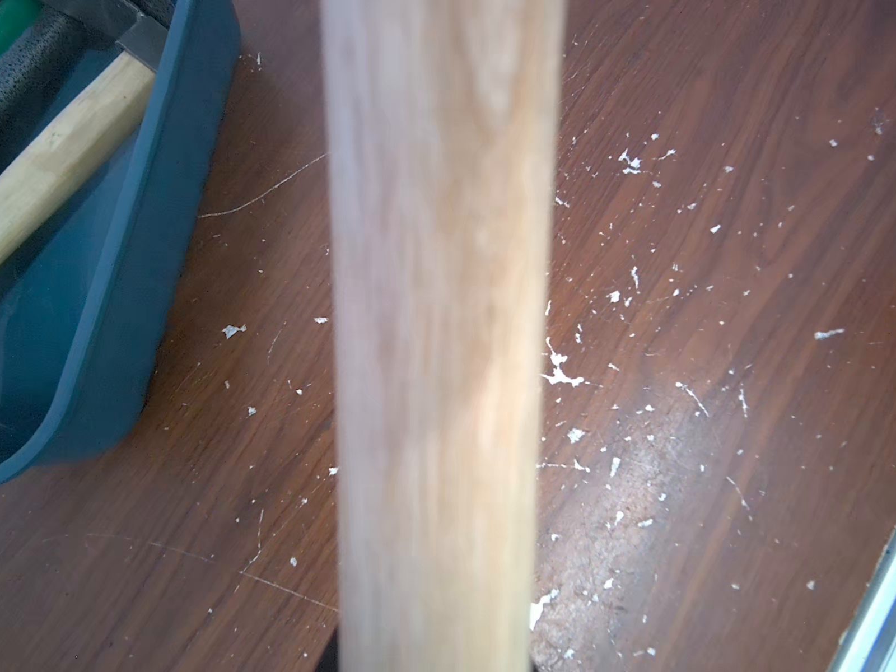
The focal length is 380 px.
To center the handle at (69, 150) on the gripper's axis, what sideways and vertical motion is required? Answer: 20.9 centimetres to the left, 9.4 centimetres up
how far do I still have to push forward to be even with the handle at (69, 150) Answer: about 19.5 centimetres
